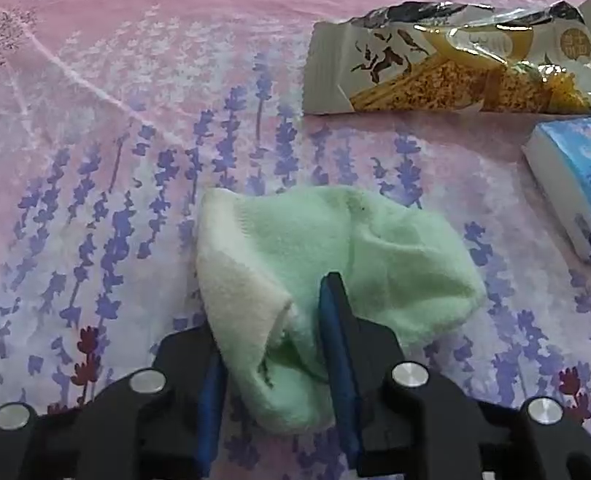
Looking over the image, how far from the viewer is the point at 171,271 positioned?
14.3 centimetres

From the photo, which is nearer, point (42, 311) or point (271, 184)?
point (42, 311)

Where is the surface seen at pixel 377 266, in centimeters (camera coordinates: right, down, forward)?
(2.3, 0.8, 12.4)

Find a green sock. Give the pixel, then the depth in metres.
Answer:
(354, 254), 0.131 metres

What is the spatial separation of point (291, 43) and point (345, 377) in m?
0.18

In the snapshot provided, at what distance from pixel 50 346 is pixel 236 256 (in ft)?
0.24

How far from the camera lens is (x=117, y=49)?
0.22m

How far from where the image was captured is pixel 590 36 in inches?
6.05

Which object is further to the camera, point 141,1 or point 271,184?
point 141,1

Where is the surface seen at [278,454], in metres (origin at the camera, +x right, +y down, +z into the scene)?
(-0.004, 0.058, 0.111)

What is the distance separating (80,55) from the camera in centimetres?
21.5

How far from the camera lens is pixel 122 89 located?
19.5cm

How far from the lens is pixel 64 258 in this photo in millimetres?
146

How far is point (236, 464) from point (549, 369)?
0.10 m

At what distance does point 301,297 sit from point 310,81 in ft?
0.31

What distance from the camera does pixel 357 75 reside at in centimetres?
16.8

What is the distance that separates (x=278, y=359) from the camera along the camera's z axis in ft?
0.35

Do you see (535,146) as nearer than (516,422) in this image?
No

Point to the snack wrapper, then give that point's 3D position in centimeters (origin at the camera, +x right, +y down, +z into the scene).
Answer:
(463, 64), at (6.8, -6.8, 16.1)
